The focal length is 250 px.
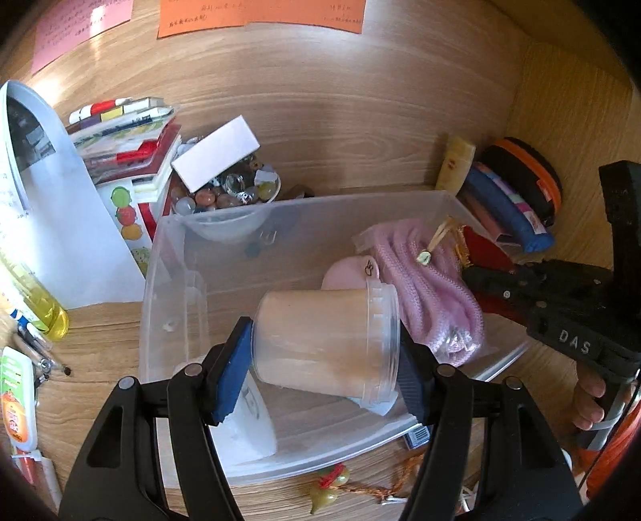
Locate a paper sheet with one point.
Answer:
(60,224)

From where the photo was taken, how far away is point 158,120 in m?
0.128

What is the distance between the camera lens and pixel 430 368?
0.075 meters

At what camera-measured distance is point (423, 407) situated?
0.205ft

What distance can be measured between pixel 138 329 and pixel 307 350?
0.553 ft

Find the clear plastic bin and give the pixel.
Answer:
(172, 240)

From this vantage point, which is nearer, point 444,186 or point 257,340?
point 257,340

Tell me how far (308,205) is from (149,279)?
11.9 cm

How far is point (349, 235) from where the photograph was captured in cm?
21.7

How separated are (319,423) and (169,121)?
0.241m

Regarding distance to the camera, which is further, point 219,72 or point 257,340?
point 219,72

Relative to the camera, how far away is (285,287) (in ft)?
0.688

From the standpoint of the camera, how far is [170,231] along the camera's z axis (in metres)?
0.149

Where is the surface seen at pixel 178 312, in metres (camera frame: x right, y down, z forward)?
(-0.096, 0.036, 0.144)

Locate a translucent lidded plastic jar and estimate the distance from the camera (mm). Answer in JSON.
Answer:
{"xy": [327, 346], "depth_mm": 97}

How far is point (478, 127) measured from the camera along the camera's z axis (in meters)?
0.306

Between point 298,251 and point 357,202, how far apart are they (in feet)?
0.222

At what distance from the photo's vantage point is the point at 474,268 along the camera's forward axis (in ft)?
0.476

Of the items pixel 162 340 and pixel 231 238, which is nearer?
pixel 162 340

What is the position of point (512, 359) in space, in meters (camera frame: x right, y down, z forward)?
(0.112, 0.058, 0.102)
